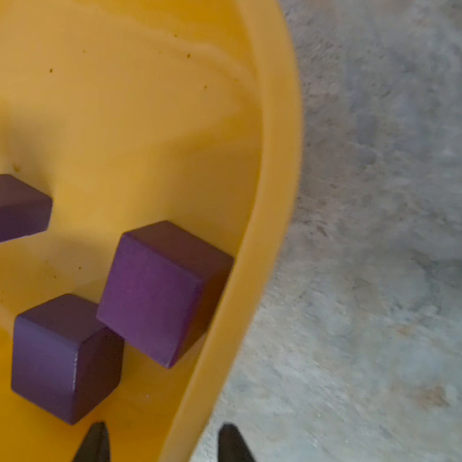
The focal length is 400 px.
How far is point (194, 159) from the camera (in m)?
0.133
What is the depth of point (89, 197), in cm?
15.5
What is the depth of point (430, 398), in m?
0.102
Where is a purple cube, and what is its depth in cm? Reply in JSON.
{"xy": [168, 275], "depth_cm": 11.5}
